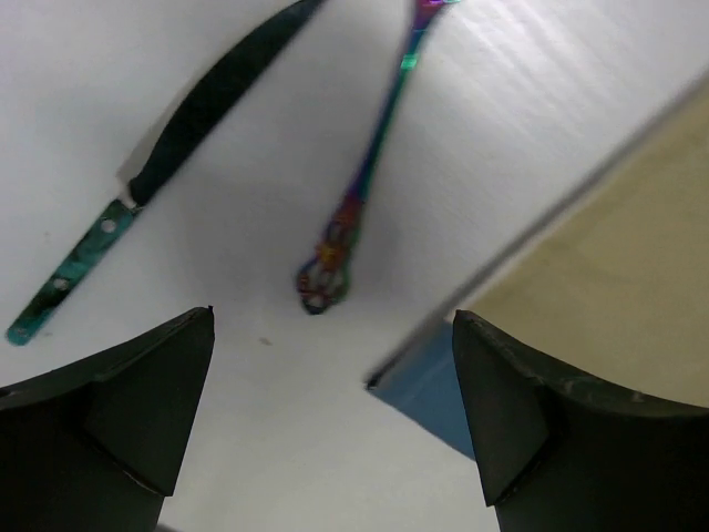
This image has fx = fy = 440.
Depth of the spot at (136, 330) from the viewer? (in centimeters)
It's about 23.2 centimeters away.
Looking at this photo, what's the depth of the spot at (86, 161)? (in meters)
Somewhere near 0.184 meters.
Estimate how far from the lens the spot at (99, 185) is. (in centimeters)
It's 19.0 centimeters away.
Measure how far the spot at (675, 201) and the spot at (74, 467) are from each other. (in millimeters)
They're about 216 millimeters apart.
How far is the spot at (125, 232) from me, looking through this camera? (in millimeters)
I'd say 200 millimeters.
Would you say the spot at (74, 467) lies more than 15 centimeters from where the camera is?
no
